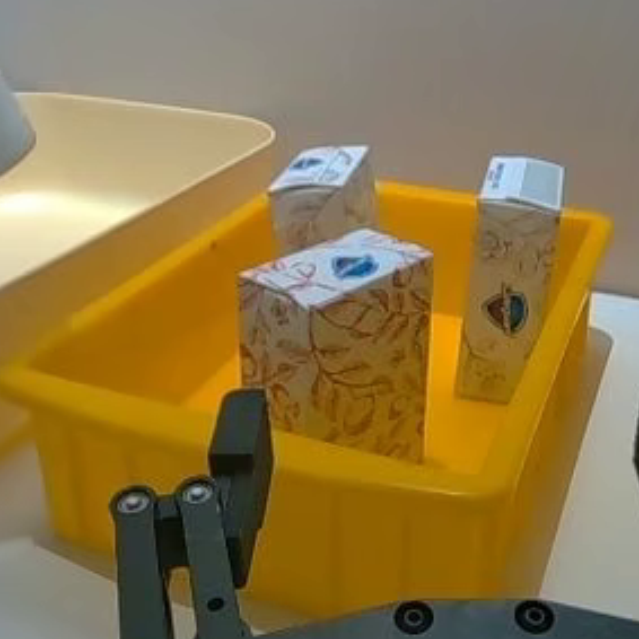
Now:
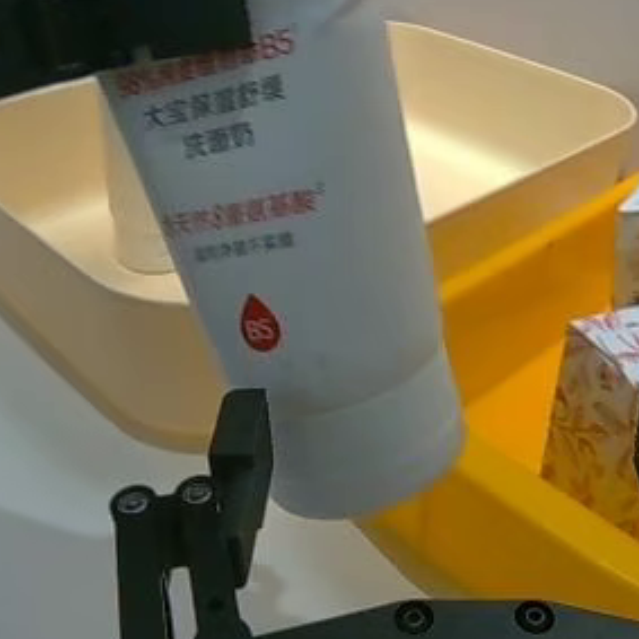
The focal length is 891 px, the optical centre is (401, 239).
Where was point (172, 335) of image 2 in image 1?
out of view
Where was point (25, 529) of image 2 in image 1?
out of view
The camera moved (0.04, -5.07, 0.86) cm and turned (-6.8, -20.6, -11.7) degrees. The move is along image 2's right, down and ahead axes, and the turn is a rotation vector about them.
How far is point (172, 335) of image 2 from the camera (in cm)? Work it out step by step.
Same point in image 1: out of view, so can't triangulate
Estimated depth ≈ 33.8 cm
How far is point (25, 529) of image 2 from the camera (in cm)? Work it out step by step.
Same point in image 1: out of view, so can't triangulate
Estimated depth ≈ 33.2 cm
